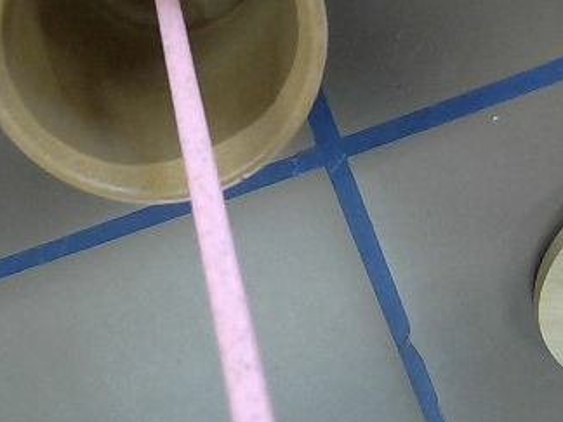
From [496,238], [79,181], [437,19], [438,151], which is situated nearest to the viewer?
[79,181]

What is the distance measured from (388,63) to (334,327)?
0.441ft

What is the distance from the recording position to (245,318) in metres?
0.159

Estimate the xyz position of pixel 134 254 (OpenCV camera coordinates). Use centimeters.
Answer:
(-6.7, 2.0, 36.4)

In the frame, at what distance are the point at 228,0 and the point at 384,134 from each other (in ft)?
0.302

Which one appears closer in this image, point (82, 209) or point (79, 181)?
point (79, 181)

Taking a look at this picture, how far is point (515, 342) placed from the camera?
406 mm

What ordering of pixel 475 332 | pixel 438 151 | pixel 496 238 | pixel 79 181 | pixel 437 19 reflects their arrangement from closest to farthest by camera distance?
pixel 79 181
pixel 437 19
pixel 438 151
pixel 496 238
pixel 475 332

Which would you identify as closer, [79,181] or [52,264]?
[79,181]

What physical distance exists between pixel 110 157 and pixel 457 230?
0.204 metres

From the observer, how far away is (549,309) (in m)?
0.383

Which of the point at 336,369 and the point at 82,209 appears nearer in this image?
the point at 82,209

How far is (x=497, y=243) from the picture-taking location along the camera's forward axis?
0.374 m

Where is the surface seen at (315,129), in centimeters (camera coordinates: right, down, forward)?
(1.4, -3.4, 33.8)

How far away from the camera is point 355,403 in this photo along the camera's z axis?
0.421 m

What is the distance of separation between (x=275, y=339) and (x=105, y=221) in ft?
0.340

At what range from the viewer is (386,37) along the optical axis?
320 millimetres

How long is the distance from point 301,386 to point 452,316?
82 mm

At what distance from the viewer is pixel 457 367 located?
41.2 centimetres

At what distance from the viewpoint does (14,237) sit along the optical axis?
0.355 metres

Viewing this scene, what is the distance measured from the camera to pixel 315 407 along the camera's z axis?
1.382 feet

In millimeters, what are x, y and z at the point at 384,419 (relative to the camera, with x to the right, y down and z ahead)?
(53, 108, 429)

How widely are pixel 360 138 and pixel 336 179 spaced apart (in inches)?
0.85
